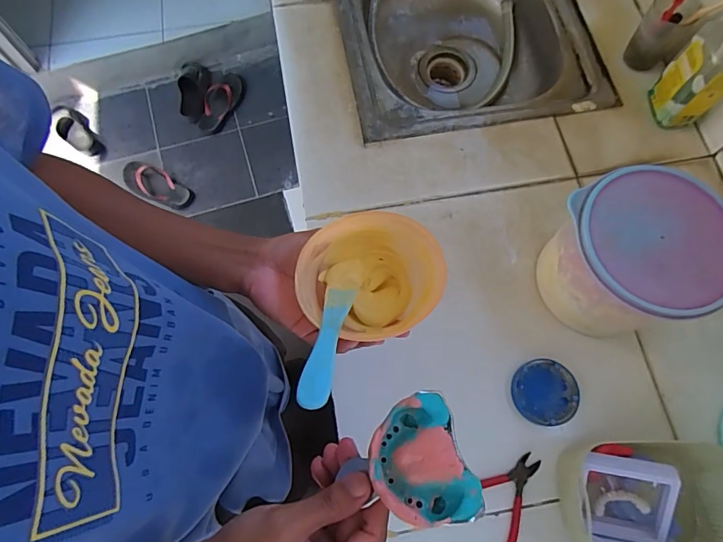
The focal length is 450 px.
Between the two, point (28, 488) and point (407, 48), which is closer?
point (28, 488)

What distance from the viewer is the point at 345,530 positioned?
29.1cm

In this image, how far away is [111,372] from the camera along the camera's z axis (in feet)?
0.89

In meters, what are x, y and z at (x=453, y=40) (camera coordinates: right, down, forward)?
(0.180, -0.453, 0.890)

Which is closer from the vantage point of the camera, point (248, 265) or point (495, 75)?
point (248, 265)

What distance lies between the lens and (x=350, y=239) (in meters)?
0.43

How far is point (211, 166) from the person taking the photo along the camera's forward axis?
1.62 metres

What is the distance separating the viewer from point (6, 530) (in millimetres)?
196

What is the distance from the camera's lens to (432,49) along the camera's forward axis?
0.89 metres

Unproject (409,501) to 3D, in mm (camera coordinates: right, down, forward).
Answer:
(28, 136, 266)

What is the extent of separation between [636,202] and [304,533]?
0.45 m

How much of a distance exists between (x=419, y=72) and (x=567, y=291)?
1.813ft

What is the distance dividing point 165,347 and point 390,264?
221mm

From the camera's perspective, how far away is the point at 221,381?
0.38 meters

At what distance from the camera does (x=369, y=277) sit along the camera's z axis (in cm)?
44.7

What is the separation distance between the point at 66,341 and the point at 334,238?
0.23 m

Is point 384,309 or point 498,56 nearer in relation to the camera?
point 384,309

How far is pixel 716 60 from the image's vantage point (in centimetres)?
58.9

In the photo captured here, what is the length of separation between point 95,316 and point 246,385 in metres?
0.17

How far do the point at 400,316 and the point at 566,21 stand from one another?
2.115 ft

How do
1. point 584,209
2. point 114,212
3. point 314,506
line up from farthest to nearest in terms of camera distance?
point 584,209 → point 114,212 → point 314,506

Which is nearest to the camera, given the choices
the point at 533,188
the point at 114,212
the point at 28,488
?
the point at 28,488

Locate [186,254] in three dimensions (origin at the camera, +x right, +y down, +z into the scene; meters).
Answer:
(-0.160, -0.015, 0.414)
